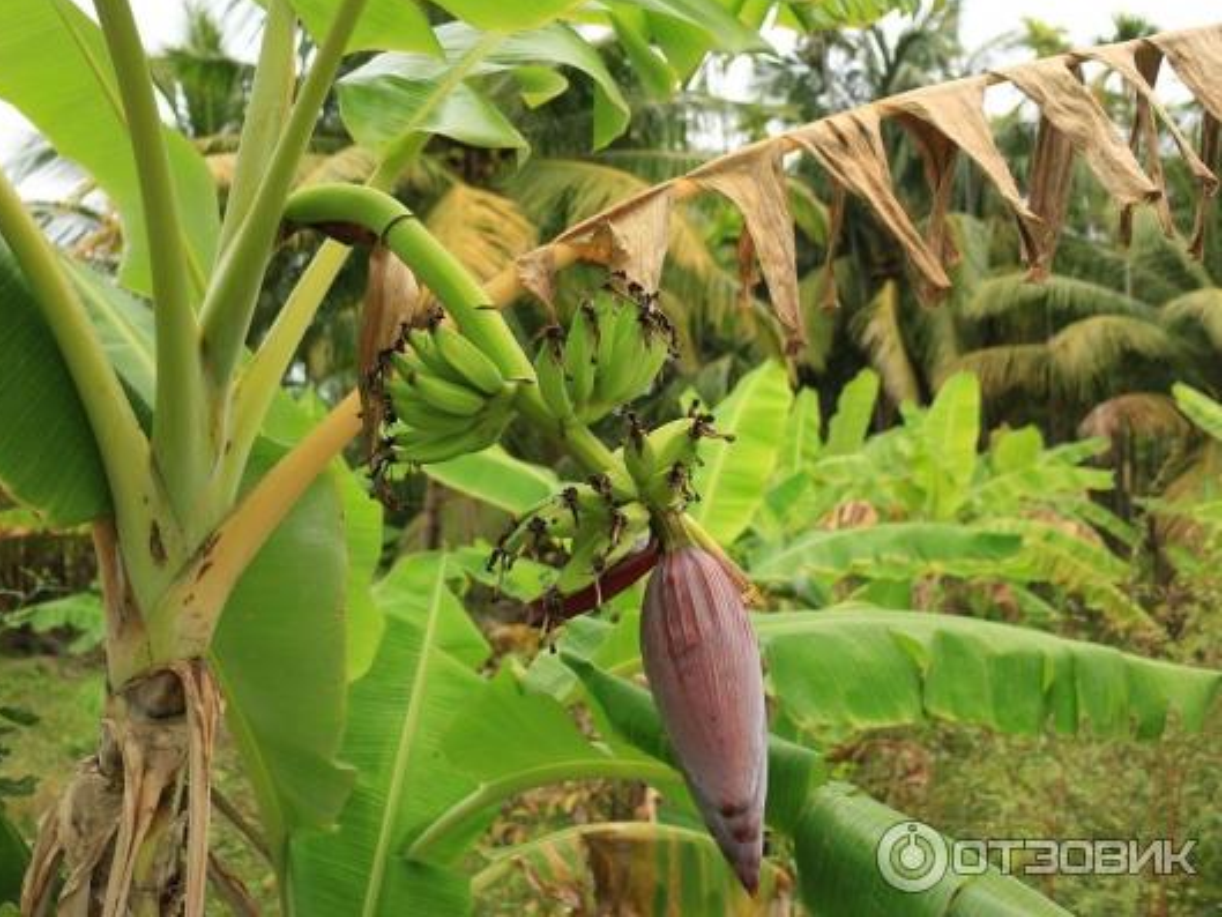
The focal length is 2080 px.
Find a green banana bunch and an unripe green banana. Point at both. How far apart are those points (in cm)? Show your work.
Green banana bunch: pixel (580, 530), depth ≈ 158.3 cm
Unripe green banana: pixel (553, 379), depth ≈ 155.6 cm
Gap in the image plane ≈ 11.5 cm
Depth gap = 158.3 - 155.6 = 2.7 cm
Distance = sqrt(gap in the image plane^2 + depth gap^2) = sqrt(11.5^2 + 2.7^2) = 11.8 cm
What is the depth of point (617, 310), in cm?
165.7
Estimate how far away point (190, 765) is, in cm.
184.0
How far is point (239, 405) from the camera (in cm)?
199.6
